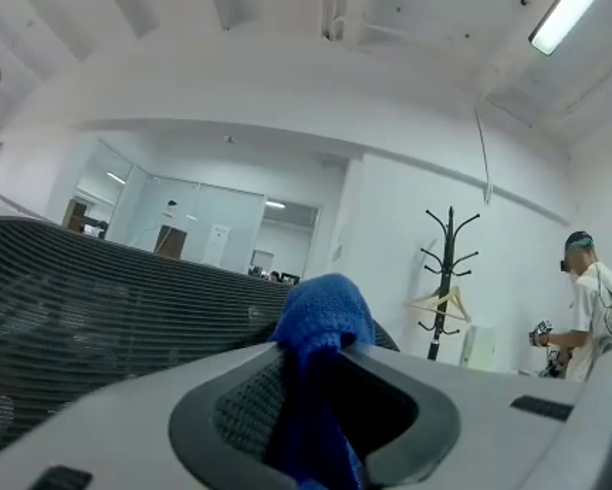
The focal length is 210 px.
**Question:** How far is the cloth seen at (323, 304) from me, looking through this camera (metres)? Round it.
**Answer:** 0.1 m

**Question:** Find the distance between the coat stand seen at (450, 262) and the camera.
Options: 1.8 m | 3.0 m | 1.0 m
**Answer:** 1.0 m

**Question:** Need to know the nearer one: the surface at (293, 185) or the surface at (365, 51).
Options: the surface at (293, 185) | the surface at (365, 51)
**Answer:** the surface at (365, 51)

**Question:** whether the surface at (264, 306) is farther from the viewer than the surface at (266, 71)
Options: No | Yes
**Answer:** No

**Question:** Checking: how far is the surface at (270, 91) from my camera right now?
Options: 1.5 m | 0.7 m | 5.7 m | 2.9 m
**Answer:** 1.5 m

